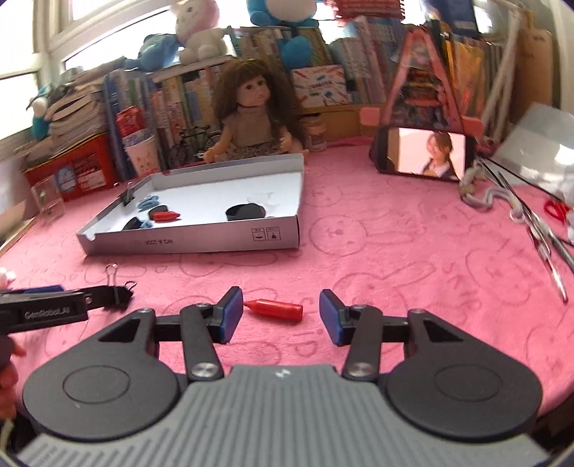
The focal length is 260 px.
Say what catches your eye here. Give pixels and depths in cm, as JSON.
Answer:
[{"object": "phone", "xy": [427, 155], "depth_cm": 36.5}, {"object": "binder clip", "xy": [115, 293], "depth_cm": 20.0}]

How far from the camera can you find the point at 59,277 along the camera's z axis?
26.4 cm

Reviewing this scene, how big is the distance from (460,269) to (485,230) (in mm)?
86

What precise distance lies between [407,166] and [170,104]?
55.6 centimetres

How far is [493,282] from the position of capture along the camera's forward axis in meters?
0.174

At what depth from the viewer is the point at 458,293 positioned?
0.576 feet

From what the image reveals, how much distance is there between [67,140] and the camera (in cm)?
52.0

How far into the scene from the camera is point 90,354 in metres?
0.052

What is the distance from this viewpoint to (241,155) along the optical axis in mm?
538

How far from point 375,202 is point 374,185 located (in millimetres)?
58

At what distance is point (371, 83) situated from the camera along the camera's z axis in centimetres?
54.6

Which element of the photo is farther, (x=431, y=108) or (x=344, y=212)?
(x=431, y=108)

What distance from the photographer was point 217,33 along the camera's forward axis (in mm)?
530

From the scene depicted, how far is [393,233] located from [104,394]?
27.1cm

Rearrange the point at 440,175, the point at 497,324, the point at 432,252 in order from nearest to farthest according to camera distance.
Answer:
1. the point at 497,324
2. the point at 432,252
3. the point at 440,175

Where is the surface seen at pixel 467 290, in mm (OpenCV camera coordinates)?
(149, 50, 175)

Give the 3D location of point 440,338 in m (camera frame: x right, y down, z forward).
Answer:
(0.051, 0.035, 0.071)

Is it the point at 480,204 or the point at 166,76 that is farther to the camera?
the point at 166,76
